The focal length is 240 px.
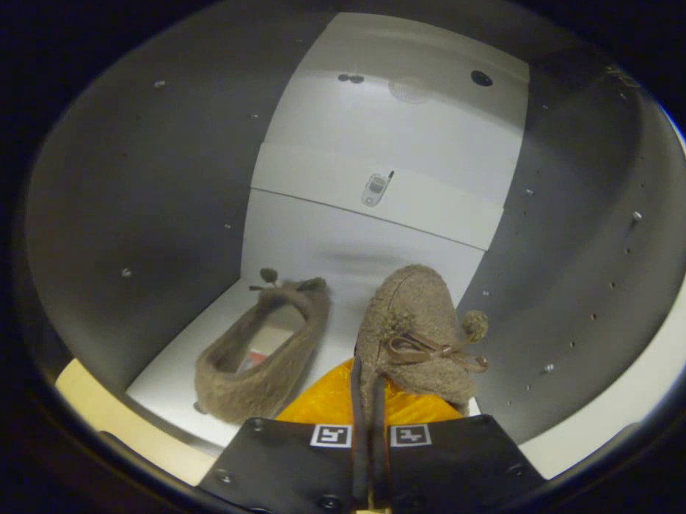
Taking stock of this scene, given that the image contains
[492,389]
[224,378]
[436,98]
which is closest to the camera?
[224,378]

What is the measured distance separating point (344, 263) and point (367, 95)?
26.7cm

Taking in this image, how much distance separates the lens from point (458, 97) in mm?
231

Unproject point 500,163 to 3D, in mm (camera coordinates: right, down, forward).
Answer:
(209, -152, 255)

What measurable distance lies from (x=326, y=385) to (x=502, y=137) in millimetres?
377

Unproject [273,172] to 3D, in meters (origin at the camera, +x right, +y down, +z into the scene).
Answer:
(-0.094, -0.127, 0.291)

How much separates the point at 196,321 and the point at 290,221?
18.9 centimetres

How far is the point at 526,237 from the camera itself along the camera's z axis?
21.2 centimetres

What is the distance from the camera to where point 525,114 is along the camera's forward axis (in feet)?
0.711

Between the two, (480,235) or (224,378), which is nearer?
(224,378)

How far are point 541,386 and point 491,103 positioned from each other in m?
0.403

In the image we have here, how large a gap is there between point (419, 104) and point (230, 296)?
0.387 meters

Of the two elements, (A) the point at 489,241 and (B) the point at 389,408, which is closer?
(B) the point at 389,408

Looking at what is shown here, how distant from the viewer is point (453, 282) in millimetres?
320

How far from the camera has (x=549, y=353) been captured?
0.132 meters

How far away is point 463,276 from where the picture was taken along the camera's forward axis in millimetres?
314

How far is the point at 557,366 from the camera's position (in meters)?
0.116

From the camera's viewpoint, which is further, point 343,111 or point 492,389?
point 343,111

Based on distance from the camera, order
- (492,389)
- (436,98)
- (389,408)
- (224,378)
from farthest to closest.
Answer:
1. (436,98)
2. (492,389)
3. (224,378)
4. (389,408)

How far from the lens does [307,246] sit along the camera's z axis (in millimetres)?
323

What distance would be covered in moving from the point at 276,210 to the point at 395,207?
0.156 metres

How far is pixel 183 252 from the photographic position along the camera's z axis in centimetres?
19.9

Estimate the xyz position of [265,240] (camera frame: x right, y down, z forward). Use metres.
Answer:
(-0.110, -0.027, 0.326)
